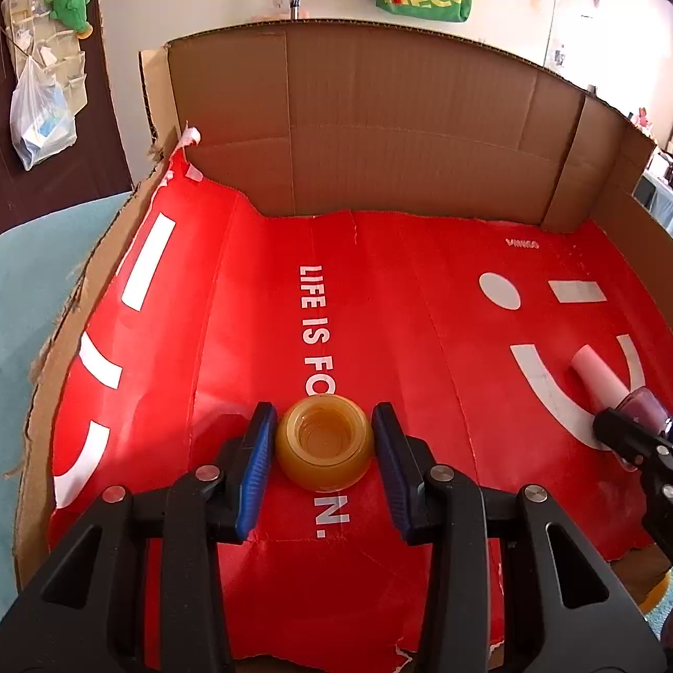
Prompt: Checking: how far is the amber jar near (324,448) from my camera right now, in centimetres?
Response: 10.4 cm

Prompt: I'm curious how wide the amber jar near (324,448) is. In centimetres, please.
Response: 3.4 cm

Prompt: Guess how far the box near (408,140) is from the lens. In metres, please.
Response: 0.175 m

